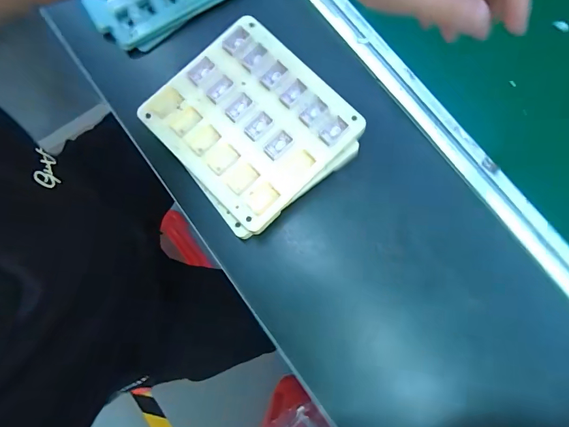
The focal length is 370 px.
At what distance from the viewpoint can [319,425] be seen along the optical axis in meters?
0.539

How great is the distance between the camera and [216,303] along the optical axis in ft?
1.814

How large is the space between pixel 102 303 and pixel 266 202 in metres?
0.191

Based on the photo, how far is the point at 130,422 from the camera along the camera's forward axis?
108.8 cm

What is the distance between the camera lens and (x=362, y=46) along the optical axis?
0.484m

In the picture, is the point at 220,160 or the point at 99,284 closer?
the point at 99,284

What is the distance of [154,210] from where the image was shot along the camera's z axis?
0.558 m

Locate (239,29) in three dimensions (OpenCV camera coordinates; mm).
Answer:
(-52, -217, 437)

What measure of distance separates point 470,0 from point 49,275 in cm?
33.0

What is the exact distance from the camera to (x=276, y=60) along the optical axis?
42.6 cm

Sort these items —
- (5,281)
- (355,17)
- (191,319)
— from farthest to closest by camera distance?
(191,319) > (355,17) > (5,281)

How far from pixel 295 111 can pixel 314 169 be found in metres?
0.070

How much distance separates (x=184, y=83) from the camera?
0.436 meters

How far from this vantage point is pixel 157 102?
435 mm

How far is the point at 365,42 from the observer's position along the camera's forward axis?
0.483 m

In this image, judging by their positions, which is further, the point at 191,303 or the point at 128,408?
the point at 128,408

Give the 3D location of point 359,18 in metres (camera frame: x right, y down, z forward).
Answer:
(0.101, -0.260, 0.484)

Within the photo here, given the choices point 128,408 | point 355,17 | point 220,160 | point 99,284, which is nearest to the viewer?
point 99,284

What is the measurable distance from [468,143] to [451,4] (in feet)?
0.843

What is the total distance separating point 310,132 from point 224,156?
100 millimetres

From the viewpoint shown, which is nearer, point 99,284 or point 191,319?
point 99,284

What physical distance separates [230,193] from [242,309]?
222mm

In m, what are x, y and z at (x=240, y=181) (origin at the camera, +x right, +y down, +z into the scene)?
(-0.048, -0.036, 0.414)
